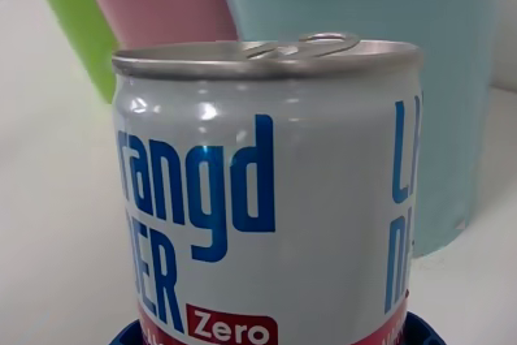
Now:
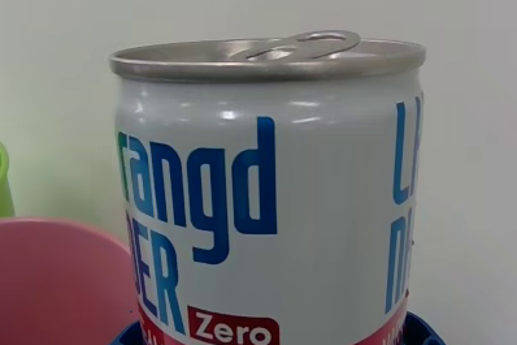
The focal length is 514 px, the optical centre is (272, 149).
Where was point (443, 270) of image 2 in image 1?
out of view
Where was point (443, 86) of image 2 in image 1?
out of view
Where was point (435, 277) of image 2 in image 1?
out of view
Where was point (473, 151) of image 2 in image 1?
out of view
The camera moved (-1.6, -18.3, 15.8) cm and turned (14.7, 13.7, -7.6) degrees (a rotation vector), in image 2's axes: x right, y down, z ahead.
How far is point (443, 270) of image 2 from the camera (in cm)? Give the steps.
In image 1: out of view, so can't triangulate
Depth: about 28.5 cm
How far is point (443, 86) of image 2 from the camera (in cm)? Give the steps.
In image 1: out of view, so can't triangulate
Depth: about 25.7 cm
